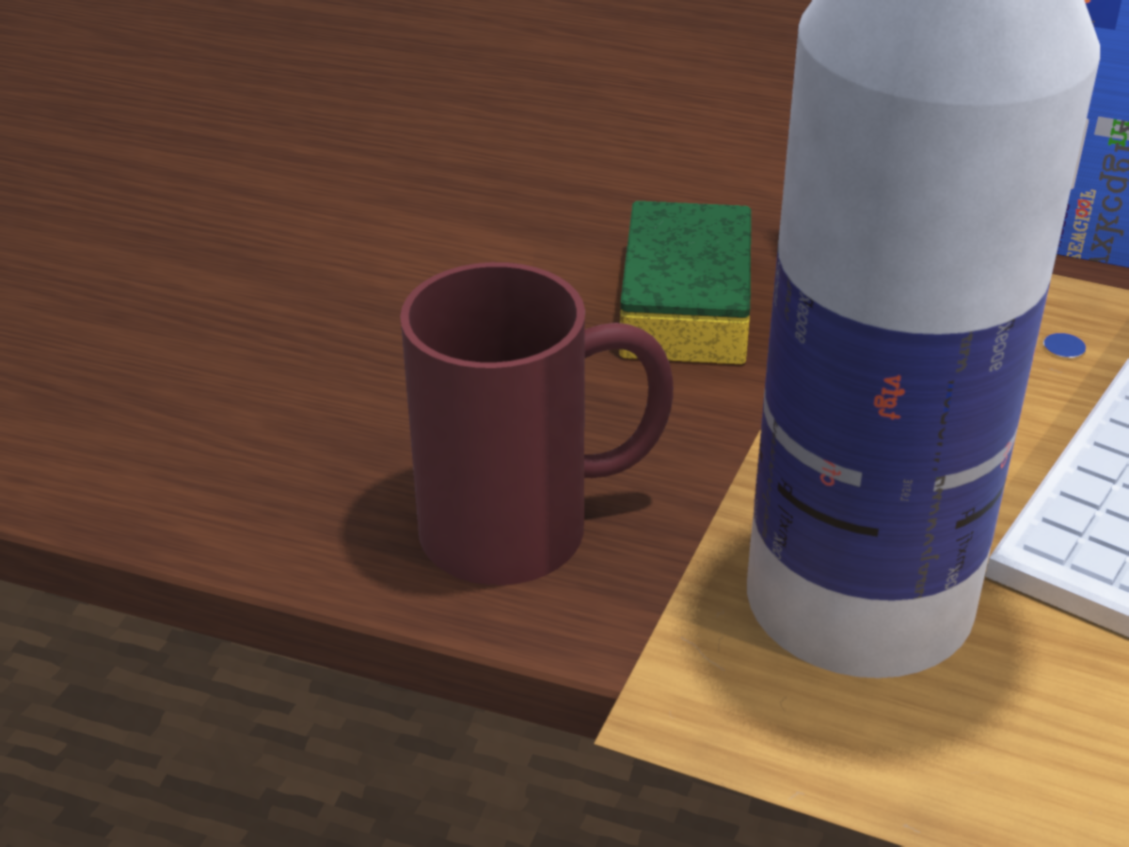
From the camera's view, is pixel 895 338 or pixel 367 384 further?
pixel 367 384

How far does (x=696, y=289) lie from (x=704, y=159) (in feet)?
0.595

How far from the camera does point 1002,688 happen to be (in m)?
0.581

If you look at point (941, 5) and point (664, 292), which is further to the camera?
point (664, 292)

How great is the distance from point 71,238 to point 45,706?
105.9cm

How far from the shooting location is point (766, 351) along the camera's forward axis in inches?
29.29

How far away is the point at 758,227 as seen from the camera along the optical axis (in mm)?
829

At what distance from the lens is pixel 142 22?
1027 millimetres

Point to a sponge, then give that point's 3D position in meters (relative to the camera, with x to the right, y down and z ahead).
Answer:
(690,279), at (0.058, -0.066, 0.732)

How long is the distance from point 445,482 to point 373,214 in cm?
28.3

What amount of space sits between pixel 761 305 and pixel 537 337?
18.6 centimetres

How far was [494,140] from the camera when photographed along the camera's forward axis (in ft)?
2.962

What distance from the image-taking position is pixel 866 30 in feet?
1.468

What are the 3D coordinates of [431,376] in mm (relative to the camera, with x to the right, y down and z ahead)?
(-48, -17, 570)

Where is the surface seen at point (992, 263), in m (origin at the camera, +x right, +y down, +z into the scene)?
(0.127, -0.048, 0.474)

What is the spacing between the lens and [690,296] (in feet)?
2.366

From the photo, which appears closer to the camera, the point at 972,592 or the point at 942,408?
the point at 942,408

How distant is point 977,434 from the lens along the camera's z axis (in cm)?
51.9
